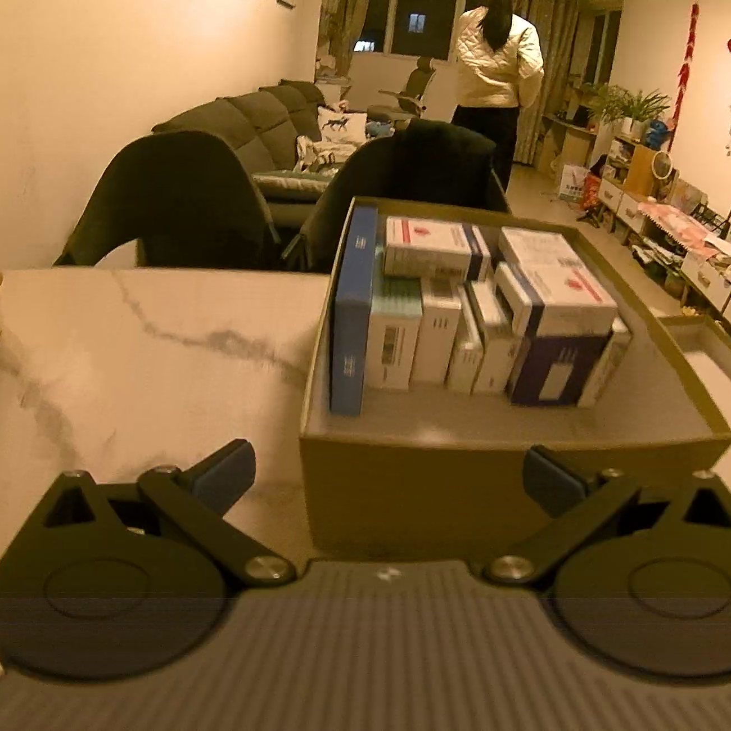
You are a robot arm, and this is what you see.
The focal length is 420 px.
Input: Before I do anything, I need to know how wide the cardboard box at (441, 300) is. I need it in centimeters.
Output: Around 2.7 cm, I'd say.
Input: How long is the cardboard box at (441, 300), as best you can tell (centimeters)?
Output: My estimate is 8.2 cm.
Input: What is the distance between the cardboard box at (441, 300) and the blue box at (353, 295), measured point to point (centimeters)?
Output: I'd say 7.8 cm.
Input: When you look at this photo, can you tell me which of the two, the blue box at (353, 295) or the cardboard box at (441, 300), is positioned farther away from the camera that took it?
Output: Looks like the cardboard box.
